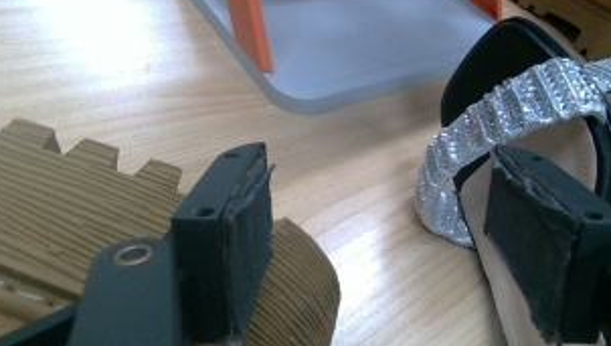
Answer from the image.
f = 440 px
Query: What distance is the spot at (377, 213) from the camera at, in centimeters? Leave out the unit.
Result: 23.1
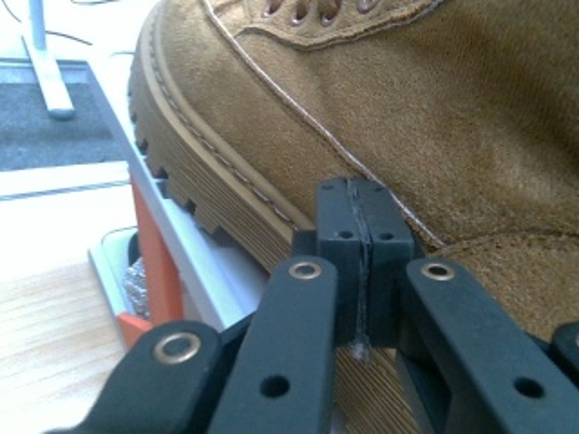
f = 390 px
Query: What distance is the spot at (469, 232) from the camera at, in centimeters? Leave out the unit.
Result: 9.3
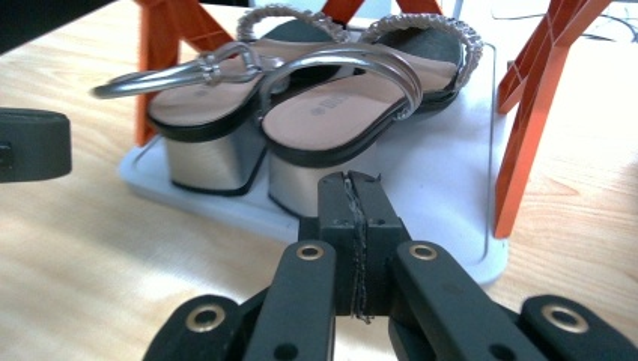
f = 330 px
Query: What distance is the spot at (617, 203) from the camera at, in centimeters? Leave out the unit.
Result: 18.6
